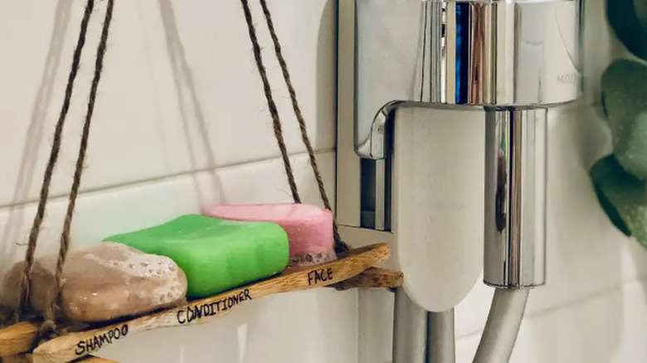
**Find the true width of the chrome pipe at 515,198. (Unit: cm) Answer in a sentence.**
The estimated width of the chrome pipe at 515,198 is 2.7 cm.

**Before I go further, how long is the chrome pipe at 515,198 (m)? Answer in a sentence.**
End to end, the chrome pipe at 515,198 spans about 0.080 m.

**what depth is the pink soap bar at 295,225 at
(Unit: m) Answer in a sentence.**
The pink soap bar at 295,225 is at a depth of 0.592 m.

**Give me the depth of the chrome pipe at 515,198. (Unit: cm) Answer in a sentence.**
Seen from the camera, the chrome pipe at 515,198 lies at a depth of 66.4 cm.

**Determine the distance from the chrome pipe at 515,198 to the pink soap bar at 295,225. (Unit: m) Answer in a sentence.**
The chrome pipe at 515,198 and the pink soap bar at 295,225 are 0.121 m apart.

